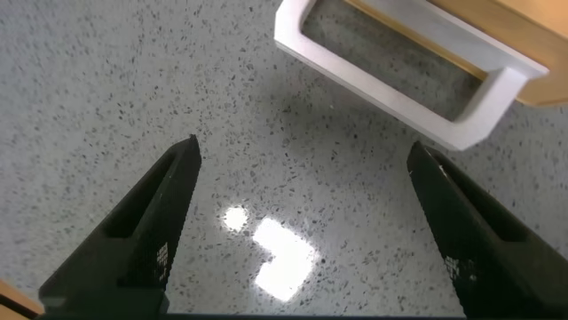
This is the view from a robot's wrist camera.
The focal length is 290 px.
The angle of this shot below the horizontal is 83 deg.
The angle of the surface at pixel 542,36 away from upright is 2 deg.
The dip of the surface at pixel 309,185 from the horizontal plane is 0 deg.
